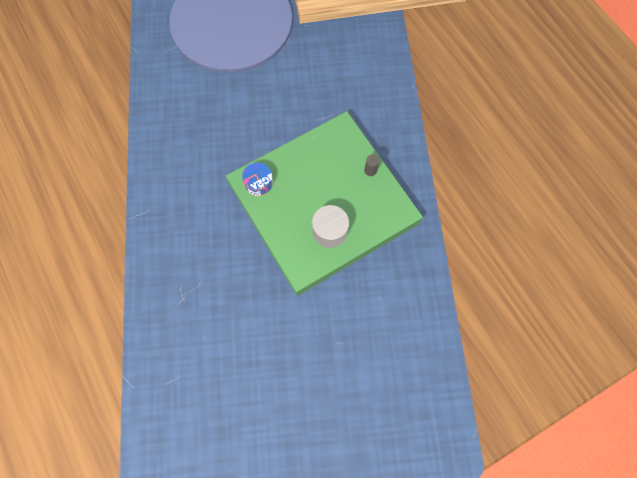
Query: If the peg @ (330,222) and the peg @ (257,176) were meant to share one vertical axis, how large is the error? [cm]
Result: 6.3 cm
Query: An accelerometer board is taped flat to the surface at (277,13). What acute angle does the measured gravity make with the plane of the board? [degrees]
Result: 90°
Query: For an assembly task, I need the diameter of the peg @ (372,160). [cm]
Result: 0.9 cm
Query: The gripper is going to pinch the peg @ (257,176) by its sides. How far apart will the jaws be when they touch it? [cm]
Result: 2.1 cm
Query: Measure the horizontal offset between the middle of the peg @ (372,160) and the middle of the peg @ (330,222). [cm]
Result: 5.5 cm
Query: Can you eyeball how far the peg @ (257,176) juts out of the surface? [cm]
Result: 1.1 cm
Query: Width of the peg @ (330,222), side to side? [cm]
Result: 2.5 cm
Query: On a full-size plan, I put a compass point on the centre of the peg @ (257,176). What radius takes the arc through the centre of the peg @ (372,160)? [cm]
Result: 8.2 cm
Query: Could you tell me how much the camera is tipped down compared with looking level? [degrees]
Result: 71°
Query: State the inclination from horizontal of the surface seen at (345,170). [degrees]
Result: 0°
